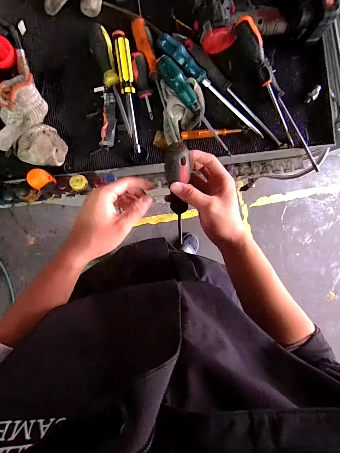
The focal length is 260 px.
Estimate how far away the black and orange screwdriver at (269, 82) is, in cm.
45.5
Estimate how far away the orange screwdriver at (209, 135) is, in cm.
46.7
